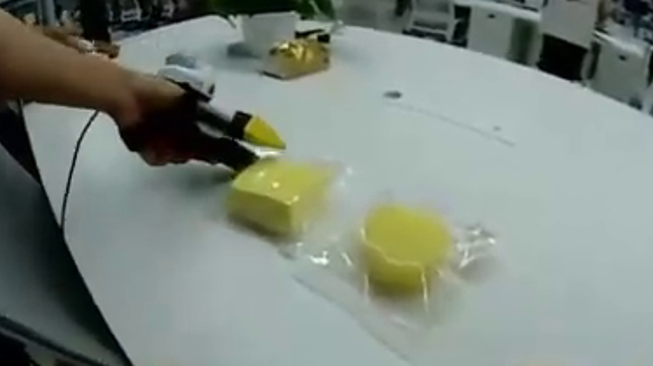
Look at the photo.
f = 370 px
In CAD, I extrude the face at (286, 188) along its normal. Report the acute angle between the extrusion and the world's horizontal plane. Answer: 89 deg
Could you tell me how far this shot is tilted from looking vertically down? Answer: 56 deg
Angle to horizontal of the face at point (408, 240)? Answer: 9 deg
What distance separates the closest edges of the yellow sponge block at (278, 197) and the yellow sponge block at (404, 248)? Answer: 6 cm
